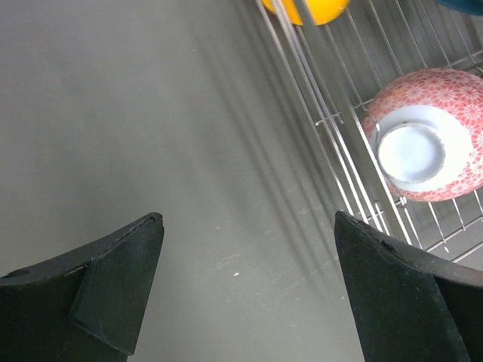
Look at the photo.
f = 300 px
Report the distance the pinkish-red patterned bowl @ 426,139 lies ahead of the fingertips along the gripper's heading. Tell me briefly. Roughly 8.1 centimeters.
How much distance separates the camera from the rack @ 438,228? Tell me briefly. 33.6 centimeters.
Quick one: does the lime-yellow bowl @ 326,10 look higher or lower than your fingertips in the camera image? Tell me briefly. In the camera image, the lime-yellow bowl @ 326,10 appears higher than the fingertips.
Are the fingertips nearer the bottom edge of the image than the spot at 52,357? No.
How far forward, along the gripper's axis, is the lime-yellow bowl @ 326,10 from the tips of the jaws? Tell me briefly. About 21.4 centimeters along the axis.
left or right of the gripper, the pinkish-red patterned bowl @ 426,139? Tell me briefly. Should be right.
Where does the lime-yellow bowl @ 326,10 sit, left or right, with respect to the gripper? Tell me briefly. From what I can see, right.
